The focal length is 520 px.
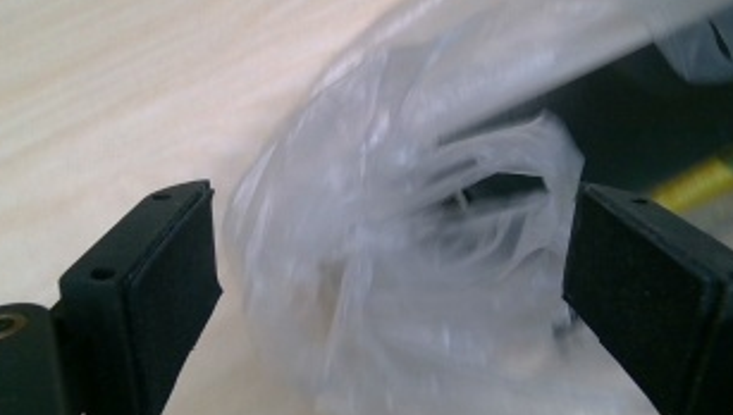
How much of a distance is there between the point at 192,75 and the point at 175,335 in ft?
0.571

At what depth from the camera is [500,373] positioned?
206mm

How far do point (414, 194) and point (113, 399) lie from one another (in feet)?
0.525

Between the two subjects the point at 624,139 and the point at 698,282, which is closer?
the point at 698,282

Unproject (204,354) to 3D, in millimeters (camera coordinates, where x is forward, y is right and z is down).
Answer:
(197, -63, 57)

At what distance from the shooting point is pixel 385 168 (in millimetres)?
221

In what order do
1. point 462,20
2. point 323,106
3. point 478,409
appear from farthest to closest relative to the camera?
point 462,20 → point 323,106 → point 478,409

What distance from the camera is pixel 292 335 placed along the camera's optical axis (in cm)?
20.3

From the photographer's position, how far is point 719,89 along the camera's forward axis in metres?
0.219

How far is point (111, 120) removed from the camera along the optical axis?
8.70 inches

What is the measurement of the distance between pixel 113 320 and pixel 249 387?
137 millimetres

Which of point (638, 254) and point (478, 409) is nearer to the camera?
point (638, 254)

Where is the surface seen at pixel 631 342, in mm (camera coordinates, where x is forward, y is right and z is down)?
(87, 44, 23)

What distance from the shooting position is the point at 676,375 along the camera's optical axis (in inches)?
3.03

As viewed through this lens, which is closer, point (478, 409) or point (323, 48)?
point (478, 409)

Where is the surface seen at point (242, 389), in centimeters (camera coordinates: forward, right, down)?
(19.5, -4.7, 7.0)

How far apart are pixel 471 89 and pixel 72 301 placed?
195mm

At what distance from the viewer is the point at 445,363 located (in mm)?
204

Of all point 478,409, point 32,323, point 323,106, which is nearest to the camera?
point 32,323

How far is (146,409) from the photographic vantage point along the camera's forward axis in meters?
0.075

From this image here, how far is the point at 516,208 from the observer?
0.217 m

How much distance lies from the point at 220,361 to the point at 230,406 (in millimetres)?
17
